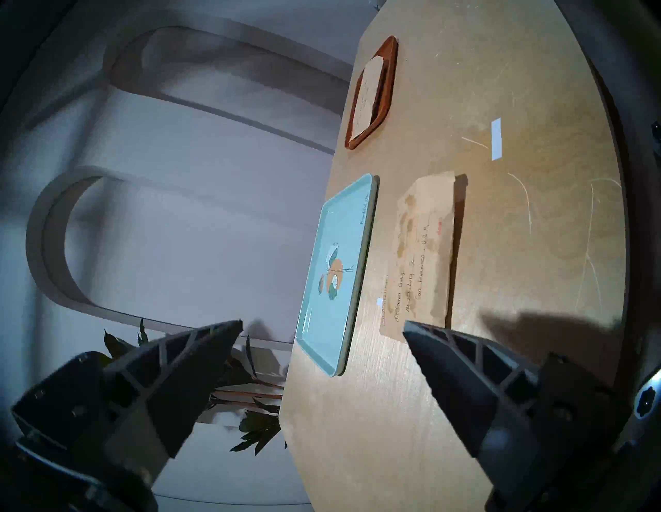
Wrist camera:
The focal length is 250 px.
> Estimate how far from the lens the small white paper strip at 496,139 is. (Unit: meters) Round it. Answer in JSON.
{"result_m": 0.2}
> depth from camera for point 341,93
(Unit: meters) Round it. Answer in JSON.
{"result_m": 1.9}
> How far is point 283,341 from point 123,165? (Unit: meters) Round it. Answer in JSON.
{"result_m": 1.5}
> How far does the camera sit from the mint-teal tray at 344,222? (Unit: meters) Round it. Answer in JSON.
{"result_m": 0.5}
